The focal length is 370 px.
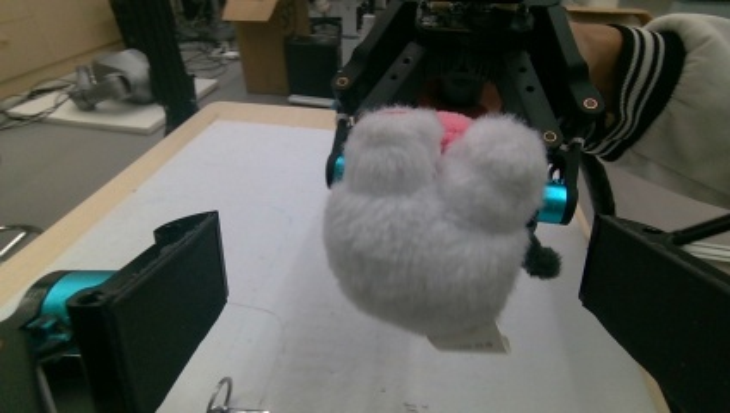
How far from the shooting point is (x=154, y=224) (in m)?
0.386

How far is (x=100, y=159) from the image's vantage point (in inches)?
65.68

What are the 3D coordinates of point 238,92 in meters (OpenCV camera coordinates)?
(-0.793, -0.712, 2.354)

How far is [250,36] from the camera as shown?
6.929 feet

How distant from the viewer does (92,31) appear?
262.5 cm

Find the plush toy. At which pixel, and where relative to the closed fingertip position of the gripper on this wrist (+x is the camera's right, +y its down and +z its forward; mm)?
(436, 228), offset (4, -2, -37)

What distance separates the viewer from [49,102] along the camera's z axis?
6.819 feet

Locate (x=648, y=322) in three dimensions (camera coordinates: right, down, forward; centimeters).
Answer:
(5.7, 2.4, 7.5)

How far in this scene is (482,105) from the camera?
20.0 centimetres

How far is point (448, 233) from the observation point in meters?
0.076

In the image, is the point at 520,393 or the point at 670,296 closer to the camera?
the point at 670,296

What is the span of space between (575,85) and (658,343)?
0.365 feet

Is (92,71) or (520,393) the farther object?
(92,71)

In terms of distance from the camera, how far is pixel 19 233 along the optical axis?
44.55 inches

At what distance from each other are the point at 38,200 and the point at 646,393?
1.874 meters

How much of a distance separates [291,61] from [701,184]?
2168 mm

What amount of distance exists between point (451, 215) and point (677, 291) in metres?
0.043

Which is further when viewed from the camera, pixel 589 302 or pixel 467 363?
pixel 467 363
